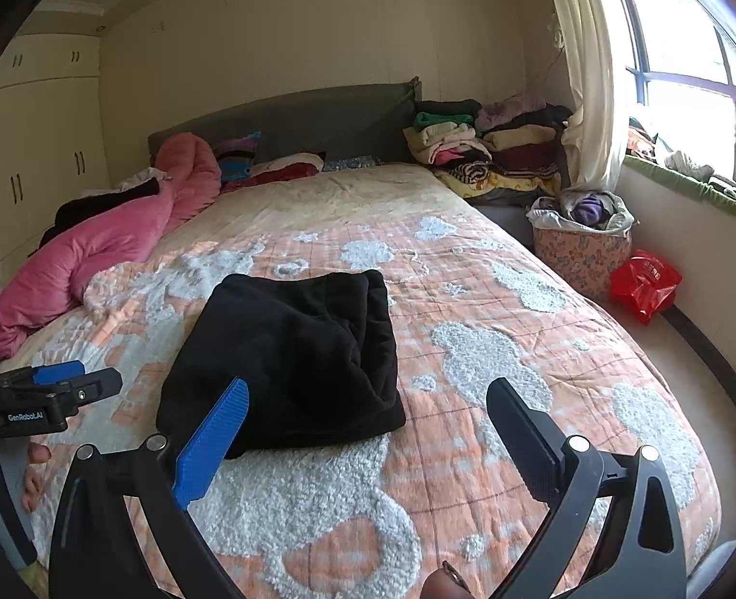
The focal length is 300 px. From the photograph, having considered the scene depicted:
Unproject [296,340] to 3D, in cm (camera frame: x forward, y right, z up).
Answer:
(22.5, -5.6, -3.2)

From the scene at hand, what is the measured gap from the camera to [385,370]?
0.20m

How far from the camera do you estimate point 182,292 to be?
1.486ft

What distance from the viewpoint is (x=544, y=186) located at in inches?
54.14

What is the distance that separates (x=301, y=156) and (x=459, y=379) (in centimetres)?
183.3

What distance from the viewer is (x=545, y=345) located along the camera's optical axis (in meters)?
0.27

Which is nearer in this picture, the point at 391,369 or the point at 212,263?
the point at 391,369

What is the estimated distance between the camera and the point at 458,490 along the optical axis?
0.16m

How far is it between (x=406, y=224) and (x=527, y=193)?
3.752 ft

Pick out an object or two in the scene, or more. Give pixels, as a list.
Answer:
- red bag (644, 286)
- pink duvet (96, 252)

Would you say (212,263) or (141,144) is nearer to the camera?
(212,263)

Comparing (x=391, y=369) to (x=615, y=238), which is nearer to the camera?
(x=391, y=369)

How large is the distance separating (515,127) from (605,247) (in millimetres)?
877

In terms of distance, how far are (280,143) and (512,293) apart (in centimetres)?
188.6

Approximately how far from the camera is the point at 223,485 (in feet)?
0.56

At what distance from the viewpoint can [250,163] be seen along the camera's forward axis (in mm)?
1667

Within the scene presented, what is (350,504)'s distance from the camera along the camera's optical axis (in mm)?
163

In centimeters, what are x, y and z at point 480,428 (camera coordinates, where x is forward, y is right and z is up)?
(20.2, 8.7, -10.0)
